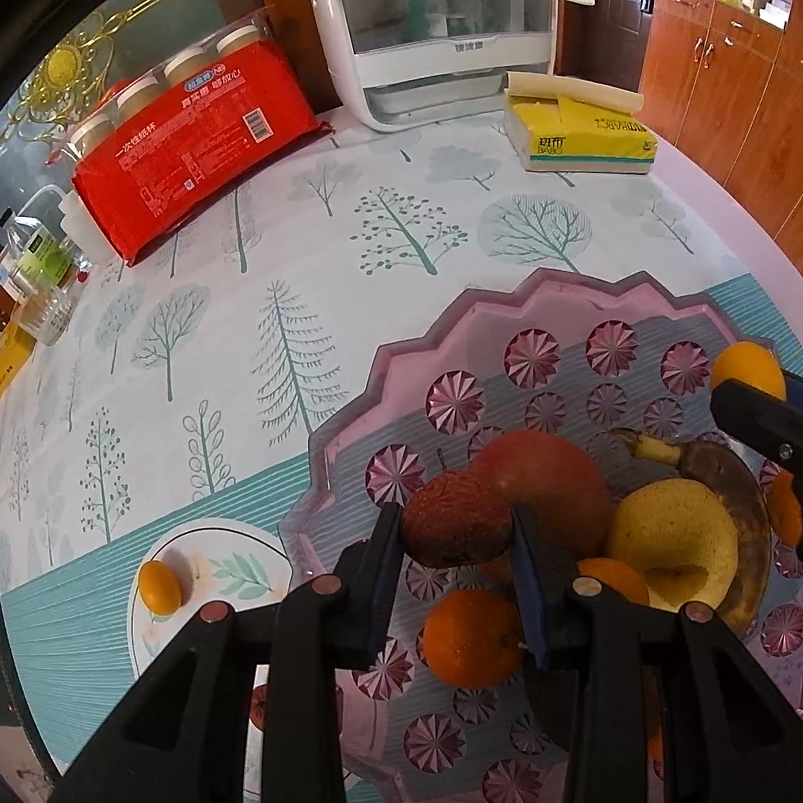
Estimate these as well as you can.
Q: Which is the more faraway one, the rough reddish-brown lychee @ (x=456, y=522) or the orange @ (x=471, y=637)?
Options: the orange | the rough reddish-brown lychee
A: the orange
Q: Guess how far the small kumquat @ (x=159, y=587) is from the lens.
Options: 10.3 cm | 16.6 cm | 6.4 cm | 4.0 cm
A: 16.6 cm
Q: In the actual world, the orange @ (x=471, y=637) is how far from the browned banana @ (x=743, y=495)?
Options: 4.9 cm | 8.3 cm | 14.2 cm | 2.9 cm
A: 14.2 cm
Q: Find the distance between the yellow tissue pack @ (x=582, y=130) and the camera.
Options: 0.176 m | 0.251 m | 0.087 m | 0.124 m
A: 0.251 m
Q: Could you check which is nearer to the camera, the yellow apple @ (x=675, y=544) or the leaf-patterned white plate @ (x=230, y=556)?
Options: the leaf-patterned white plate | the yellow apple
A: the yellow apple
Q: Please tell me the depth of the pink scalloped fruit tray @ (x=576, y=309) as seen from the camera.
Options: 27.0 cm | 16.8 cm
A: 16.8 cm
